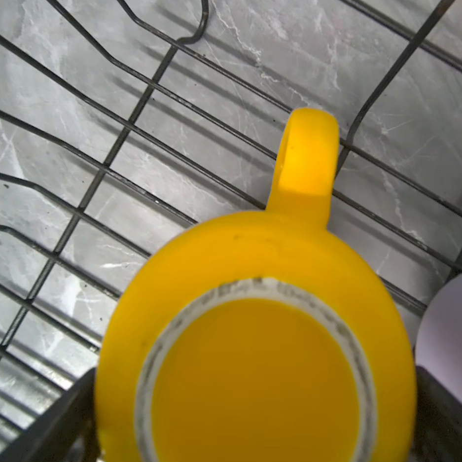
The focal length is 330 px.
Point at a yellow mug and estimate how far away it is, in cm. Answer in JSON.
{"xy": [257, 382], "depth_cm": 7.3}
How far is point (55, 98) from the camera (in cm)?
20.4
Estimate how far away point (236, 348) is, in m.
0.073
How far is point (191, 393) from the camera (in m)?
0.072
